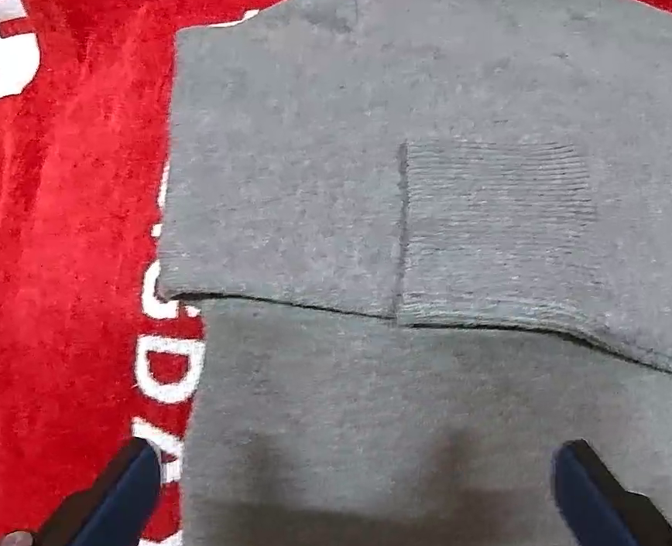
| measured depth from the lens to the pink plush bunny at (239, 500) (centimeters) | not found |
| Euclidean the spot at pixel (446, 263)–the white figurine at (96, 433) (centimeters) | no white figurine in this image |
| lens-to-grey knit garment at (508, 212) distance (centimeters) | 18 |
